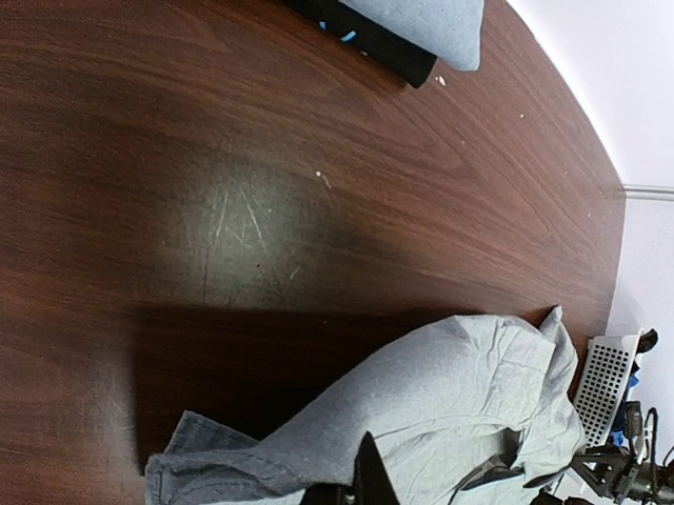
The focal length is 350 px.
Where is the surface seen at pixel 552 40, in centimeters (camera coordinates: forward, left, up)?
(36.2, -28.2, 30.5)

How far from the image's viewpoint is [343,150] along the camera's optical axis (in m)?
0.211

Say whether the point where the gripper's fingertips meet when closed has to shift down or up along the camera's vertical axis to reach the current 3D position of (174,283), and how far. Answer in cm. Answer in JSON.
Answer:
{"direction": "up", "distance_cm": 4.3}

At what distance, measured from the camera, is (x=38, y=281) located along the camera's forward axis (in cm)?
12.4

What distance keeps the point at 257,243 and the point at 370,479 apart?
14.3cm

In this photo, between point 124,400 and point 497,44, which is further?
point 497,44

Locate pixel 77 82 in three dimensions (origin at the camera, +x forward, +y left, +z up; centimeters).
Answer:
(12.1, 12.8, 8.6)

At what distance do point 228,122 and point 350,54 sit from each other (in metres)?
0.096

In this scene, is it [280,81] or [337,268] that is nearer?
[280,81]

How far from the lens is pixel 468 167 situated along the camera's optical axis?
282mm

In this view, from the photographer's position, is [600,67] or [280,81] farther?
[600,67]

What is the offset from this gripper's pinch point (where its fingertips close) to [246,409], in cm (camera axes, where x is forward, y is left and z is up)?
(10.2, 6.0, -3.5)

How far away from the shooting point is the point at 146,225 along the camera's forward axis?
0.503 feet

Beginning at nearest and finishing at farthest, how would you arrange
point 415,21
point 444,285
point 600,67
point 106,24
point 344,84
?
point 106,24, point 415,21, point 344,84, point 444,285, point 600,67

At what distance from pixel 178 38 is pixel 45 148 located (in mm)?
87

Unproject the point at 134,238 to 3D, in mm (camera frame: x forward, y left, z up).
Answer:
(150, 102, 12)

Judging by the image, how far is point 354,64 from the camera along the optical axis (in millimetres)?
206

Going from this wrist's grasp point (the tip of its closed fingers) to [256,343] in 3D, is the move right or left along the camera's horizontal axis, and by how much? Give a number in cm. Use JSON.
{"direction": "left", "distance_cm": 5.2}

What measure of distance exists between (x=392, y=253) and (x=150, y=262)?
15.5 cm

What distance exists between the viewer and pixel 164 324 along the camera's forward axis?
0.164 metres

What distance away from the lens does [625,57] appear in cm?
32.8

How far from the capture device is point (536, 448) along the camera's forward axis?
0.341m

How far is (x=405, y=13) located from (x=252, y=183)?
0.130 meters

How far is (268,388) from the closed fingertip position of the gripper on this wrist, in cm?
12.2

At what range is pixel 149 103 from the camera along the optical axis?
14.4 cm

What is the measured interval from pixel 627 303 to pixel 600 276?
0.218 meters

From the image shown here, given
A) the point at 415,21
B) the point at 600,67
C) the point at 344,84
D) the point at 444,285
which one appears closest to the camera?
the point at 415,21
